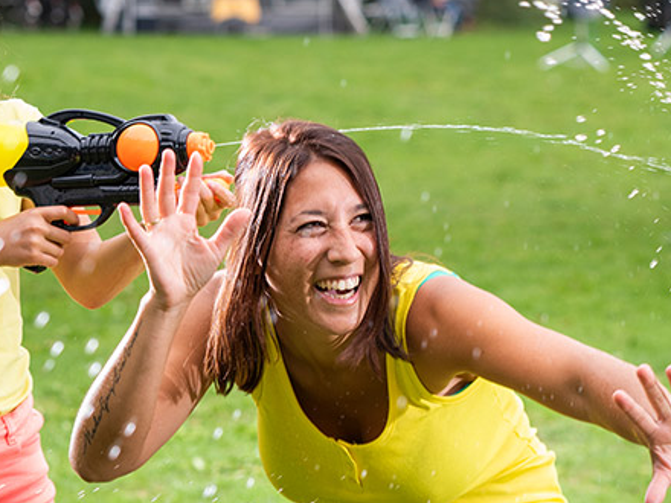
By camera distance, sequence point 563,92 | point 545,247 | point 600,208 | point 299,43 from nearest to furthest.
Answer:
point 545,247, point 600,208, point 563,92, point 299,43

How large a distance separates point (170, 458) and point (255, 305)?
296 cm

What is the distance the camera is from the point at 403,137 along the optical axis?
618 inches

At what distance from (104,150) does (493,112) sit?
46.0 ft

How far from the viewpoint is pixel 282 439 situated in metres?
2.88

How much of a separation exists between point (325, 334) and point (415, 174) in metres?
10.4

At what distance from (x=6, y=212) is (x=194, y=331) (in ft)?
1.49

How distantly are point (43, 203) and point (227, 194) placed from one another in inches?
14.0

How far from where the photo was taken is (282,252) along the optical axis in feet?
9.05

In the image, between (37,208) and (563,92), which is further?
(563,92)

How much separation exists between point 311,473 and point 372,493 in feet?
0.38

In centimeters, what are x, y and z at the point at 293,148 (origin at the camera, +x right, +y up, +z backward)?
(-7, 18, -280)

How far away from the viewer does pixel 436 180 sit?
12870 millimetres

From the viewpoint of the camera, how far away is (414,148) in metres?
15.0

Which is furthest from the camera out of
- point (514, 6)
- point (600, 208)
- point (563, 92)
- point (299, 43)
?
point (514, 6)

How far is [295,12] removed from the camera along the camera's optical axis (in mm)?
33148

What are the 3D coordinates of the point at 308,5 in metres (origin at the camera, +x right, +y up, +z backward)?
(-0.55, 5.16, -33.22)

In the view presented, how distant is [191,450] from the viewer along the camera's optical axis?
19.0 ft

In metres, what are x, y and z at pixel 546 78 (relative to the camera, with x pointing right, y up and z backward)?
(2.87, 2.36, -21.33)

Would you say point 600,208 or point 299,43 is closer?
point 600,208

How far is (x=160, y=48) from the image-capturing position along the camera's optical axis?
25.5 m

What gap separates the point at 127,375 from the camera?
270cm

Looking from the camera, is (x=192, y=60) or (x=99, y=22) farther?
(x=99, y=22)
